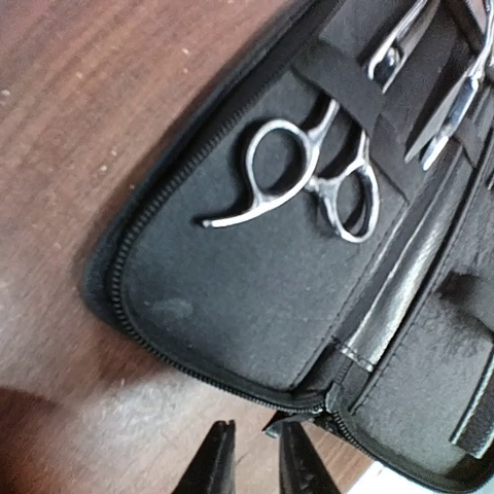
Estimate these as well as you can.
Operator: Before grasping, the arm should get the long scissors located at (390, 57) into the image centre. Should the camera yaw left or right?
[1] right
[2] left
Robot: 1
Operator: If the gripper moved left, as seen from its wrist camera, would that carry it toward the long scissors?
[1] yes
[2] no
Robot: 2
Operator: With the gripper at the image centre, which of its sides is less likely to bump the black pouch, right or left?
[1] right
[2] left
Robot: 2
